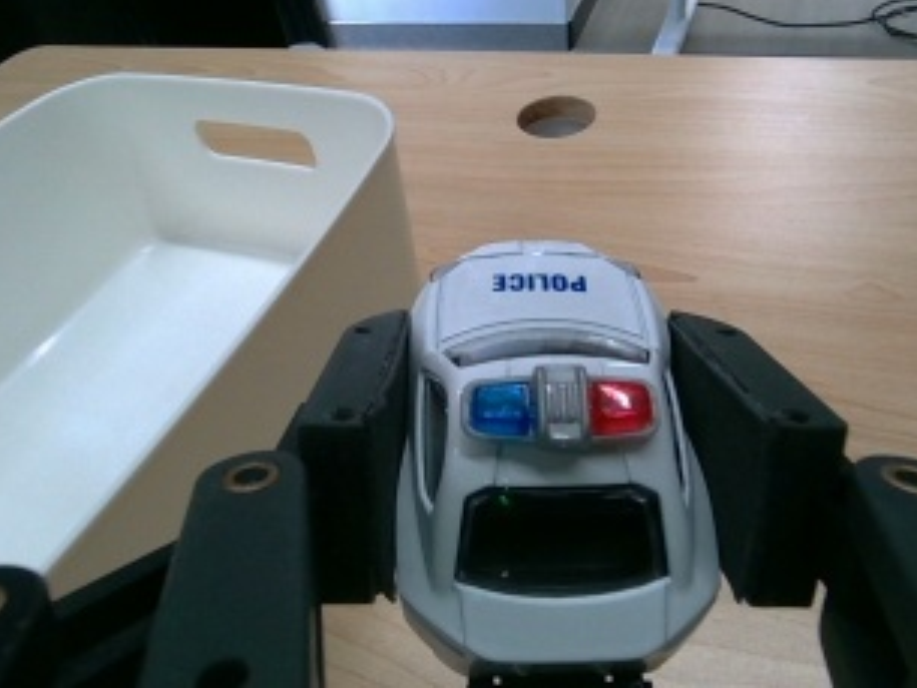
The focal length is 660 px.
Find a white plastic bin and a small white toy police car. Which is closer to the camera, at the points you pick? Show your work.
White plastic bin: at (115, 277), depth ≈ 35.5 cm
Small white toy police car: at (557, 554), depth ≈ 7.6 cm
Comparison: 7.6 < 35.5
Answer: small white toy police car
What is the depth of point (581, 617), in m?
0.070
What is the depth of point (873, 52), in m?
1.572
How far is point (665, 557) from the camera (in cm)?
7.4
